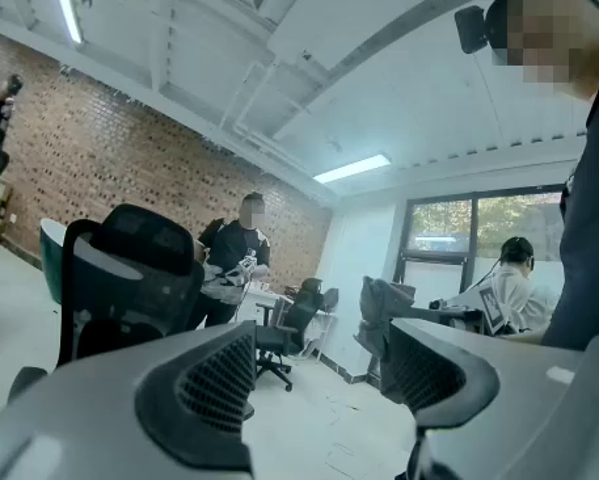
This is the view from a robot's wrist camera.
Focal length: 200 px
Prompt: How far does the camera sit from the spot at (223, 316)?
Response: 1.53 m.

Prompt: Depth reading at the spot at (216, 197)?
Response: 2.72 m.

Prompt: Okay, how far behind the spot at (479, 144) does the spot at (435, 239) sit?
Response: 0.73 m.

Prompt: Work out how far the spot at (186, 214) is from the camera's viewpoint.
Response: 2.51 m.

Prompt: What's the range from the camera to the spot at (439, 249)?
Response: 2.20 m.

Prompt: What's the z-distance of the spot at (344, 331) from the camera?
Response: 2.66 m.

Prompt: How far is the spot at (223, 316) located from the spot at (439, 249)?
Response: 2.57 m.

